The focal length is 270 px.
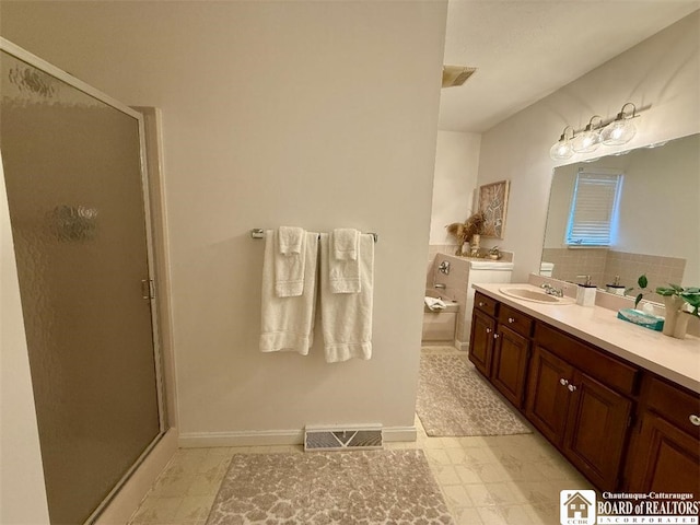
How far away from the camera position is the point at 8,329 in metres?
0.57

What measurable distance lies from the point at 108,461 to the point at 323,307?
115 cm

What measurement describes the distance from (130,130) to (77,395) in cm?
118

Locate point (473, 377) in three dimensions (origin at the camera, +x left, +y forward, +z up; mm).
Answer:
(-1102, 2389, -1033)

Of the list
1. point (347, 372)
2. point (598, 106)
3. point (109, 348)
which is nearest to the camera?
point (109, 348)

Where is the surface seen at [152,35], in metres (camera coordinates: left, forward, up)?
(0.96, 1.29, 1.10)

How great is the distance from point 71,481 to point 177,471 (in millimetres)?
537

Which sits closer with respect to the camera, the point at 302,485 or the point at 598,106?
the point at 302,485

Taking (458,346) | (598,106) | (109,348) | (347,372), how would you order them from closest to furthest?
1. (109,348)
2. (347,372)
3. (598,106)
4. (458,346)

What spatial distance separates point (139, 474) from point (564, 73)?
3721 millimetres

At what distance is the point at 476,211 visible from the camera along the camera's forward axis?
3510 millimetres

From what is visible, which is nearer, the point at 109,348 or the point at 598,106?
the point at 109,348

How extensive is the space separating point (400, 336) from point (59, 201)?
5.34 feet

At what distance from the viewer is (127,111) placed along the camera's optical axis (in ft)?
4.09

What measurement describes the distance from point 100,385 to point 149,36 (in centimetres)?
163

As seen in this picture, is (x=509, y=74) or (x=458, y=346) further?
(x=458, y=346)

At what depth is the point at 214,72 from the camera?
1.33m

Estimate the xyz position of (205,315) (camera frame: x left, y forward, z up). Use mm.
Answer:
(805, 1481, -295)

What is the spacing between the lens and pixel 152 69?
131 cm

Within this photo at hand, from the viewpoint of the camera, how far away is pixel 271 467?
4.80ft

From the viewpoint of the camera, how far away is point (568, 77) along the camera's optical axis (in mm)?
2082

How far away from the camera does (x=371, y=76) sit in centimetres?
136

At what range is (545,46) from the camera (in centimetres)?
177
